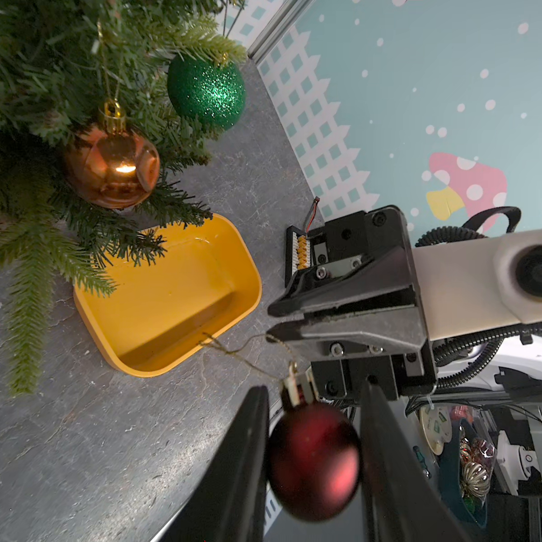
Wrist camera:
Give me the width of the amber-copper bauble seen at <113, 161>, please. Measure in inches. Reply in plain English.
To grasp the amber-copper bauble seen at <113, 161>, the gripper must open about 1.7 inches.
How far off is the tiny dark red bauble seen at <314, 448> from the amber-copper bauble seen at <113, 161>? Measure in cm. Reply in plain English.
The vector from the amber-copper bauble seen at <113, 161> to the tiny dark red bauble seen at <314, 448> has a length of 15.7 centimetres.
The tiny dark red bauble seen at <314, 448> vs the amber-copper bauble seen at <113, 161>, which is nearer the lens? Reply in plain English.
Of the tiny dark red bauble seen at <314, 448> and the amber-copper bauble seen at <113, 161>, the camera is closer to the tiny dark red bauble.
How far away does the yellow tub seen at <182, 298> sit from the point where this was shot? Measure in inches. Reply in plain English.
The yellow tub seen at <182, 298> sits 19.0 inches from the camera.
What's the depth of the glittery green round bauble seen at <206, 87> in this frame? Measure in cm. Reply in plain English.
Seen from the camera, the glittery green round bauble seen at <206, 87> lies at a depth of 21.1 centimetres.
